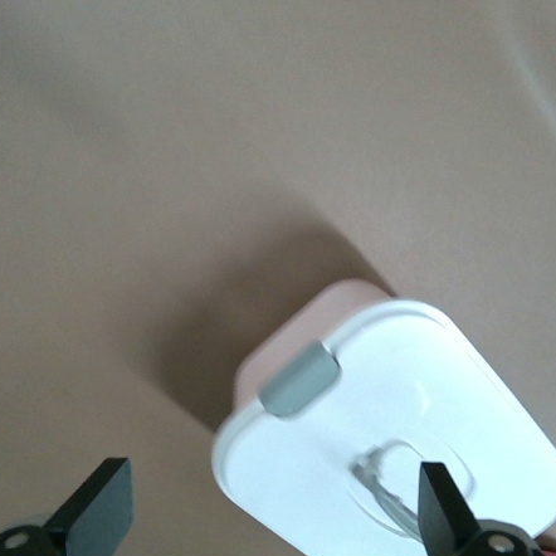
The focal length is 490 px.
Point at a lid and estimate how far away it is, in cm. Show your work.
Position in the image: (321, 458)
Edge pixels: (296, 546), (498, 378)
Size in the image = sqrt((498 - 296)^2 + (546 - 378)^2) = 263 px
Actual size: about 23.9 cm
Distance = focal length * actual size / size in the image = 490 * 23.9 / 263 = 44.5 cm
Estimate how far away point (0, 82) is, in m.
0.38
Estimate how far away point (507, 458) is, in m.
0.44
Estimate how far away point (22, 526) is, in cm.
10.9
